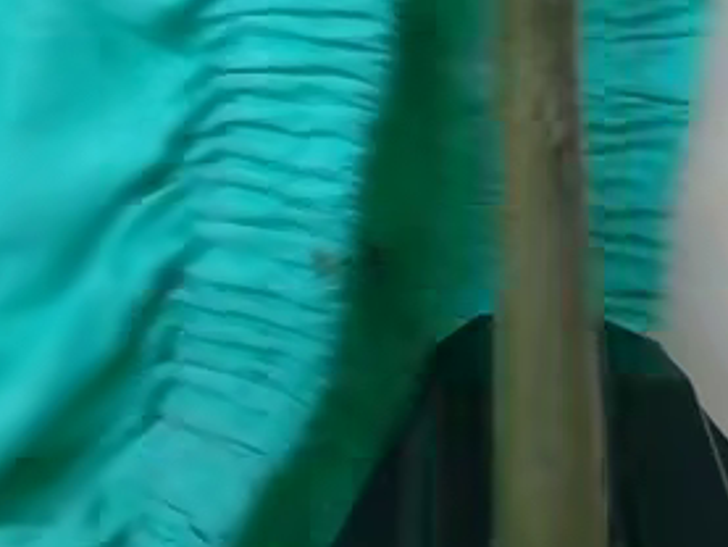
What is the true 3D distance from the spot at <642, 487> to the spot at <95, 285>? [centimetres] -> 5.1 centimetres
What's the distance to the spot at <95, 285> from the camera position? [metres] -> 0.093 metres
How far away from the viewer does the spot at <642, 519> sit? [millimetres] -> 65 millimetres
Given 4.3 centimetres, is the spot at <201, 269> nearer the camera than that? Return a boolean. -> false
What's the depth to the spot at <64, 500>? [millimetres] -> 93 millimetres
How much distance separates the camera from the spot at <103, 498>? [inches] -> 3.6 inches
